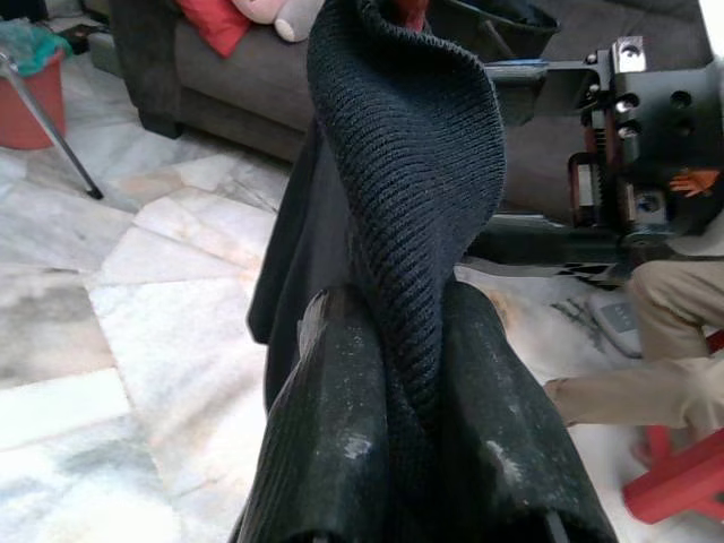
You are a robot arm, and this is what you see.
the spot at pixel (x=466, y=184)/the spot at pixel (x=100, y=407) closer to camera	the spot at pixel (x=466, y=184)
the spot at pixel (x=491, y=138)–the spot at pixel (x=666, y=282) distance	99.0 centimetres
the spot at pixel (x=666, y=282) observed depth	89.8 centimetres
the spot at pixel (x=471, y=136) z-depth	8.9 centimetres
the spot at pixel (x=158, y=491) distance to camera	76.0 centimetres
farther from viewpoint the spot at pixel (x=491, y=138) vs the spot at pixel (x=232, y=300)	the spot at pixel (x=232, y=300)
